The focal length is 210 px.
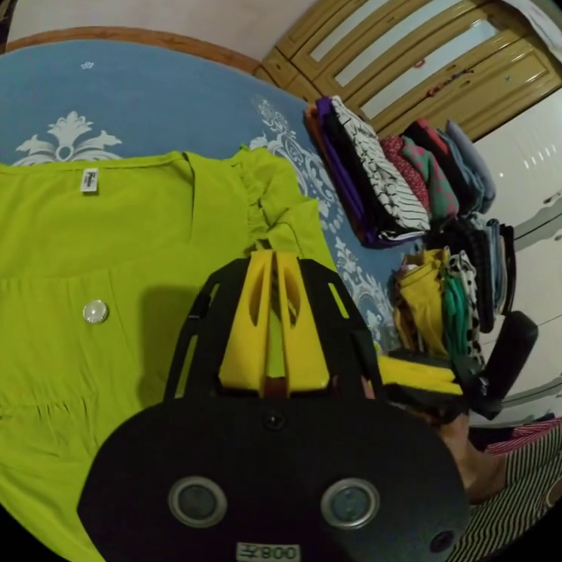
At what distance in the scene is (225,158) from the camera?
34.1 cm

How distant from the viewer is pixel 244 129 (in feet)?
1.276

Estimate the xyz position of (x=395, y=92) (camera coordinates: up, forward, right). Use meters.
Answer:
(1.205, 0.915, 0.776)

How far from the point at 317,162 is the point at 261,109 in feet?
0.696

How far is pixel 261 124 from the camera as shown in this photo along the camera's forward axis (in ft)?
1.399

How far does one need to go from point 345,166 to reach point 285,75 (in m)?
1.719

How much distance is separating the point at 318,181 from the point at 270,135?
6.50 inches

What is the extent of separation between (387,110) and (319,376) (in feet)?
5.407

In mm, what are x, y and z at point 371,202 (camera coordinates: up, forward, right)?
(185, 464, 221)

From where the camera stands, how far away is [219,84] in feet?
1.261

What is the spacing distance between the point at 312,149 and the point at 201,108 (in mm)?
318

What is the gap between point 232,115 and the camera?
14.98 inches

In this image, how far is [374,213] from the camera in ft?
1.550

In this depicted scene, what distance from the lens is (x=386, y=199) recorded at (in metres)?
0.441

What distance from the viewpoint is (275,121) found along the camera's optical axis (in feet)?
1.516

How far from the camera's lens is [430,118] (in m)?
0.856

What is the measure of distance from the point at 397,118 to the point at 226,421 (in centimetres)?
163.7

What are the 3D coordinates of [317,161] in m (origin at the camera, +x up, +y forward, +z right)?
(0.319, 0.512, 0.103)
